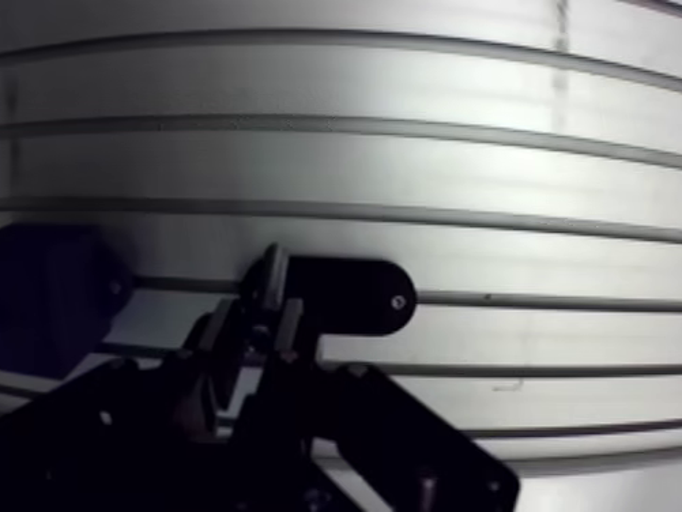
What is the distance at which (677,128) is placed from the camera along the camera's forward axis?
10.91 inches

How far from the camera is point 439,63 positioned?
0.276 m

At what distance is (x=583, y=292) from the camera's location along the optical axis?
0.309m

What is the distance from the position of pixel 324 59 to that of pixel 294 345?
0.617 ft

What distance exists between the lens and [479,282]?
30.9 centimetres

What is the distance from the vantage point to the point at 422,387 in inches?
13.01

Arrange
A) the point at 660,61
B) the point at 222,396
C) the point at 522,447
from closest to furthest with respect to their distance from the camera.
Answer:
the point at 222,396
the point at 660,61
the point at 522,447

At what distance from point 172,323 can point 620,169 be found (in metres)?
0.301

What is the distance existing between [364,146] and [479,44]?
9.2 cm

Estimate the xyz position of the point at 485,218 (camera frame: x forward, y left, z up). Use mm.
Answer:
(305, -86, 23)

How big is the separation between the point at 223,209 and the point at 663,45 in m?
0.296

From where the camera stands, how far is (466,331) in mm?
319

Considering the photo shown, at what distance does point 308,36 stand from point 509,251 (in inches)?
6.85

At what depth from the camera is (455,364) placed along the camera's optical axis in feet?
1.088

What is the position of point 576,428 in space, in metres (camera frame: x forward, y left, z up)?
(0.342, -0.174, -0.127)

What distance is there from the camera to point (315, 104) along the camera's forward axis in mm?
285

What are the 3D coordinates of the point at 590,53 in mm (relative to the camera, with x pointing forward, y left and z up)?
(269, -148, 122)

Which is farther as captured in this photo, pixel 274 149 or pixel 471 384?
pixel 471 384

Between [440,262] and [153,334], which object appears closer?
[440,262]

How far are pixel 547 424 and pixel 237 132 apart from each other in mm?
284

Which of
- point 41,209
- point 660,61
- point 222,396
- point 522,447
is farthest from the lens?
point 522,447

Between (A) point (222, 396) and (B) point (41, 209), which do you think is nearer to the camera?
(A) point (222, 396)

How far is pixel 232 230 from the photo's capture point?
306mm
